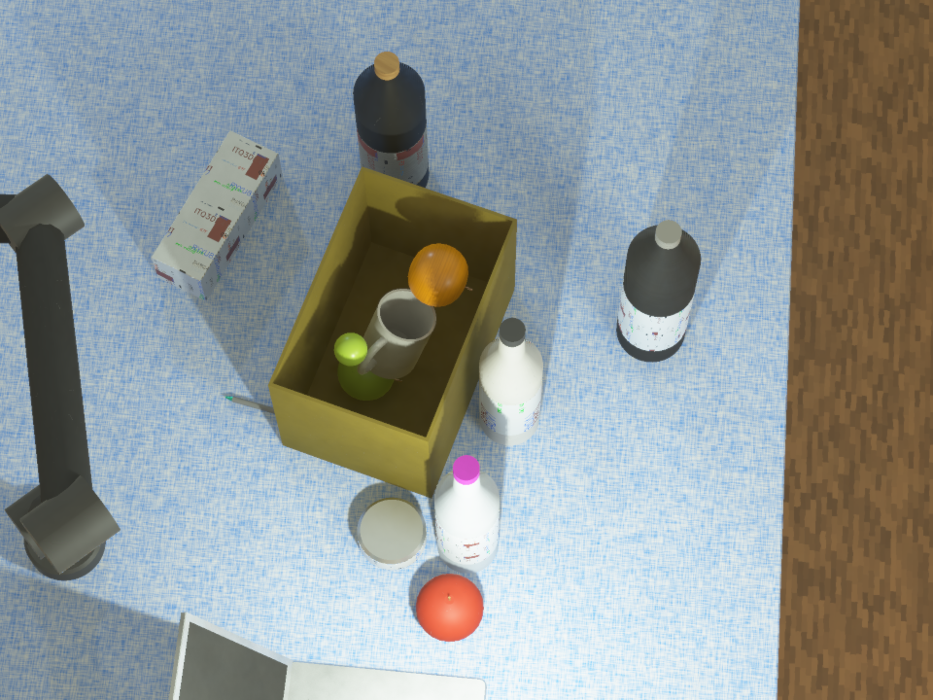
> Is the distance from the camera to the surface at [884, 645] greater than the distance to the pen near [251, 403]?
yep
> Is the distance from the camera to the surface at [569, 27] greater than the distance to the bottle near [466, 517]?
yep
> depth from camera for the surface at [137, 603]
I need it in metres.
2.91 m or so.
